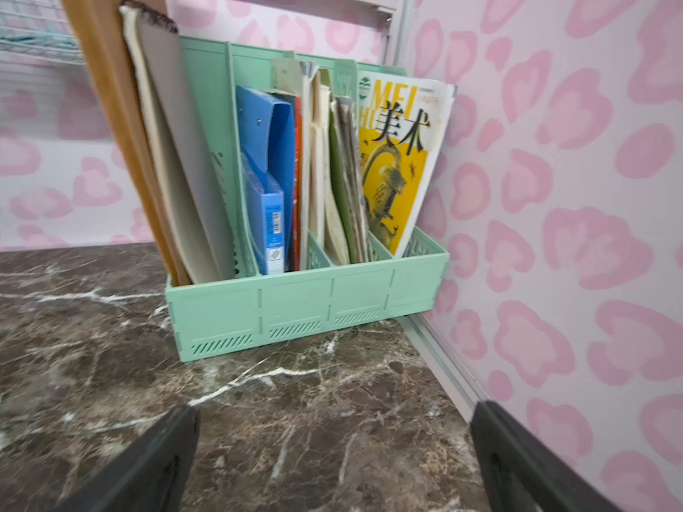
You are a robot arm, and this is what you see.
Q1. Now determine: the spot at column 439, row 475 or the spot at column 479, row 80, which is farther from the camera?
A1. the spot at column 479, row 80

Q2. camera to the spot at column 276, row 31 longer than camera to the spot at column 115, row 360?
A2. yes

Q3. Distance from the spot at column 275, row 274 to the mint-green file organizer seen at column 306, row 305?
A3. 54 millimetres

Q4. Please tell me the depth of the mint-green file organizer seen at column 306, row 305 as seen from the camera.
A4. 322 millimetres

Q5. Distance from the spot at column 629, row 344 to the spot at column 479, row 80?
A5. 303 millimetres

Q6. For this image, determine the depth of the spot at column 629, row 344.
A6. 252 millimetres

